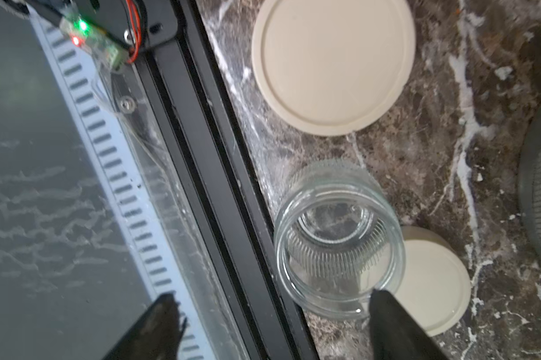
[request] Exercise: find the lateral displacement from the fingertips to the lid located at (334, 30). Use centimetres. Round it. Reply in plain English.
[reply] Something like 3 centimeters to the right.
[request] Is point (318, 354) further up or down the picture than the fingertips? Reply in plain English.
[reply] Point (318, 354) is further down in the picture.
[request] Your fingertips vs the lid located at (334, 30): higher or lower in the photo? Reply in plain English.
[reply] In the photo, the fingertips appear lower than the lid located at (334, 30).
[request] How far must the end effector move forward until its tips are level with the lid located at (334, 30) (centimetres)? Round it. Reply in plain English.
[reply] 9 centimeters.
